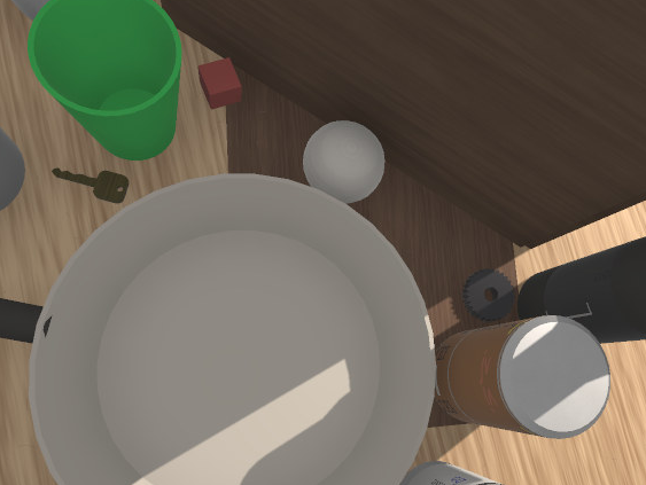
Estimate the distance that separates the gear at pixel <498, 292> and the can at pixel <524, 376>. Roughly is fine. 13 cm
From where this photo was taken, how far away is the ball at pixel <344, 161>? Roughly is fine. 38 cm
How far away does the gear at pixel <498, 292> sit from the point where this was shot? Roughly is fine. 43 cm
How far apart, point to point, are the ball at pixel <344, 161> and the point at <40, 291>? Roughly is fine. 21 cm
